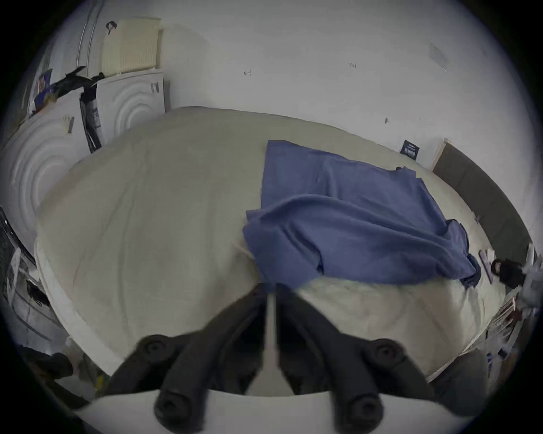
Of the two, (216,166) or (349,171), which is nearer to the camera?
(216,166)

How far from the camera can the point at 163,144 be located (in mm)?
370

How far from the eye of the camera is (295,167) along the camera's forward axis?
1.079ft

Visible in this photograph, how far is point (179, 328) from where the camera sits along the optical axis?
0.111 m

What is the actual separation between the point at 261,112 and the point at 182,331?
3.751 feet

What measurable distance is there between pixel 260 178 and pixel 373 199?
0.761 ft

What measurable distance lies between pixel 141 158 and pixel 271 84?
35.61 inches

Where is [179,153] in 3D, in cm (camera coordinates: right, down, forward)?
(-22.8, -15.9, 33.4)

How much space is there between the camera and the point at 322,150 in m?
0.459

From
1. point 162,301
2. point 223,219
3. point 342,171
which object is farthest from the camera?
point 342,171

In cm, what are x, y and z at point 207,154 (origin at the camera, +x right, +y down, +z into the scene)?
(-15.1, -14.9, 33.7)

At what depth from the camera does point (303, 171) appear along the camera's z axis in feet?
1.050

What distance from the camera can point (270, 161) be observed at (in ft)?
1.107

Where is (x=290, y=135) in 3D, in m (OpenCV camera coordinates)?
(0.066, -0.295, 0.525)

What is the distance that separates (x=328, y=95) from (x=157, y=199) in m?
1.074

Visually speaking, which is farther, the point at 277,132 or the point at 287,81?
the point at 287,81

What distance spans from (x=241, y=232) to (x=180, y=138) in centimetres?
41.3

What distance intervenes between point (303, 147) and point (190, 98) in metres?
1.086

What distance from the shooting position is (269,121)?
66.0 centimetres

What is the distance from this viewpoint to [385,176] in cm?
37.2

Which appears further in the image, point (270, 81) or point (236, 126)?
point (270, 81)

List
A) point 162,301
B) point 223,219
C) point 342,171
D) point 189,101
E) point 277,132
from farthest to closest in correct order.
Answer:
1. point 189,101
2. point 277,132
3. point 342,171
4. point 223,219
5. point 162,301

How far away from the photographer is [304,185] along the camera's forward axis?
28.9 centimetres
